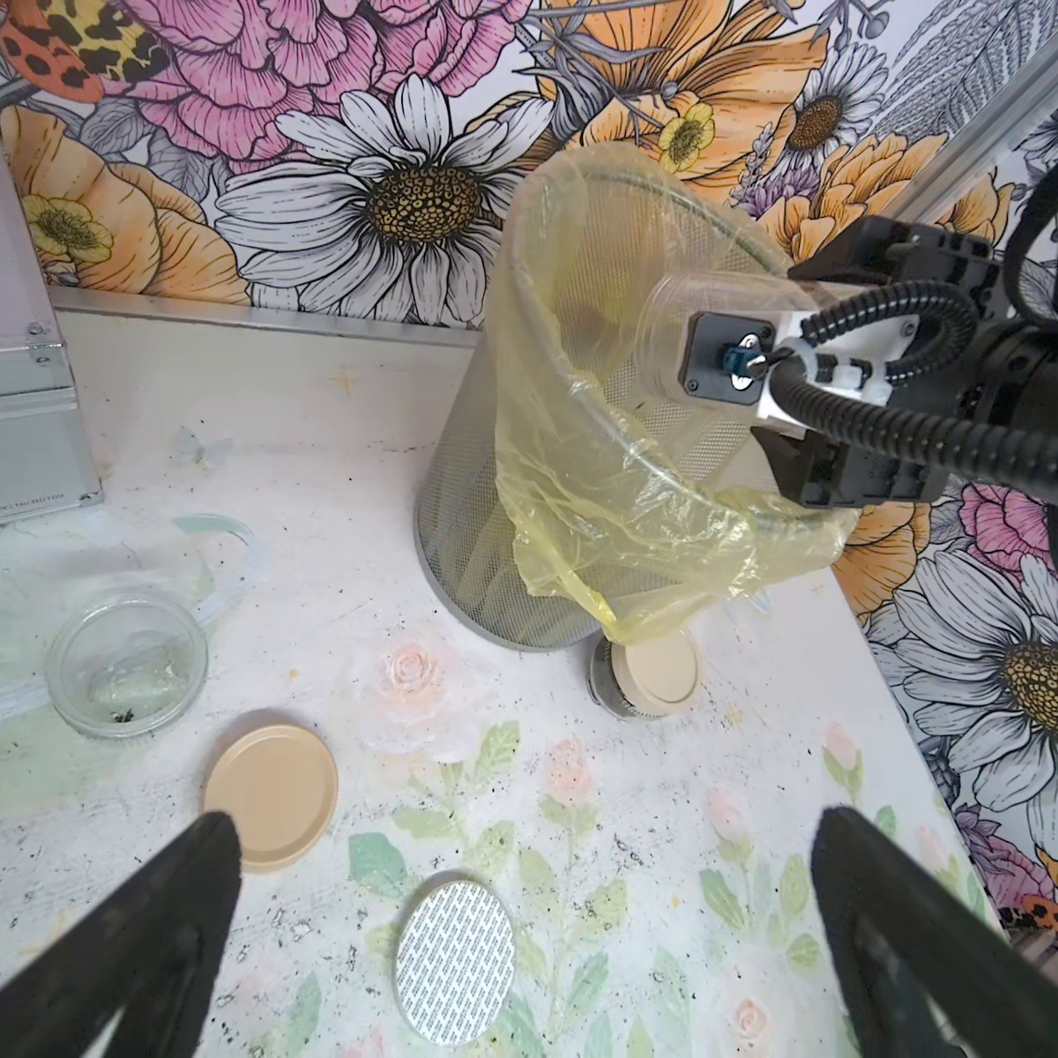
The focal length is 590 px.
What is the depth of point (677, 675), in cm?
48.4
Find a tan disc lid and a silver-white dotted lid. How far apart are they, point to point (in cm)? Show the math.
Tan disc lid: pixel (274, 773), depth ≈ 38.4 cm
Silver-white dotted lid: pixel (457, 953), depth ≈ 38.6 cm
Gap in the image plane ≈ 16.2 cm
Depth gap = 38.6 - 38.4 = 0.2 cm
Straight-line distance = √(gap in the image plane² + depth gap²) = √(16.2² + 0.2²) = 16.2 cm
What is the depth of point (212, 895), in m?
0.088
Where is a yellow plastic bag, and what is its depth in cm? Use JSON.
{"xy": [633, 541], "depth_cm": 28.8}
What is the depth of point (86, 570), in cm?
40.4
